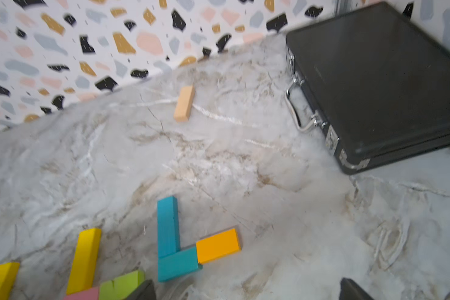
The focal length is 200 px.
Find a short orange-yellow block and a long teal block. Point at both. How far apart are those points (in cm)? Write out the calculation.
Short orange-yellow block: pixel (219, 245), depth ≈ 28.7 cm
Long teal block: pixel (179, 264), depth ≈ 28.6 cm
Difference across the image ≈ 6.2 cm
Depth difference = 28.7 - 28.6 = 0.1 cm
Distance = sqrt(difference across the image^2 + depth difference^2) = sqrt(6.2^2 + 0.1^2) = 6.2 cm
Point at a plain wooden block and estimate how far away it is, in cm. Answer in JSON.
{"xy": [187, 92], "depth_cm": 46.1}
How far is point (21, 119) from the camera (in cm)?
60.1
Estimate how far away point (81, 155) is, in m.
0.456
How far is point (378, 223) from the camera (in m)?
0.271
